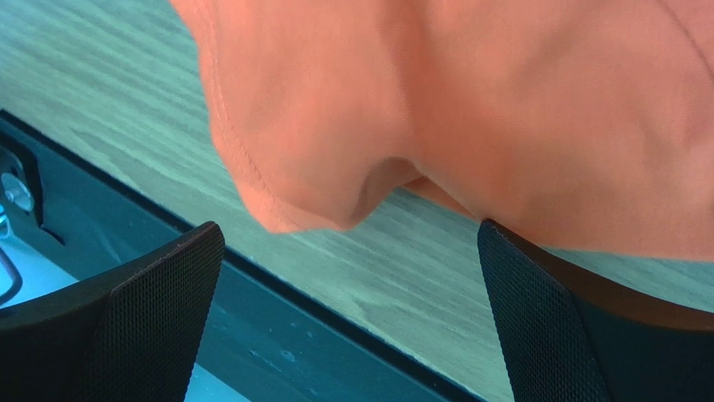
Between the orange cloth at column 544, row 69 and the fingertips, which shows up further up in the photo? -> In the photo, the orange cloth at column 544, row 69 appears further up.
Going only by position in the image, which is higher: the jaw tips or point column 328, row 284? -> In the image, the jaw tips appear higher than point column 328, row 284.
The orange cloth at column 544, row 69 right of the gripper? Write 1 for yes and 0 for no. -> 1
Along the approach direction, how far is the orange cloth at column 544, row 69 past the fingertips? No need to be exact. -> Around 2 cm forward.
